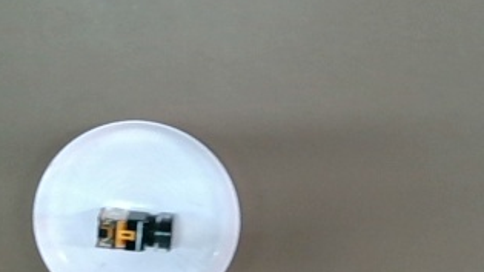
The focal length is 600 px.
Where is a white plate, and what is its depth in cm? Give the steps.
Position in the image: (143, 166)
Edge pixels: (34, 219), (240, 219)
Apparent span = 240 − 34 = 206 px
Actual span ≈ 18.6 cm
Depth = focal length × actual span ÷ apparent span = 600 × 18.6 ÷ 206 = 54.2 cm
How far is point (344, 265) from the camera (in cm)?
57.6
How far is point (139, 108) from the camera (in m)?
0.532
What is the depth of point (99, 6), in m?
0.509
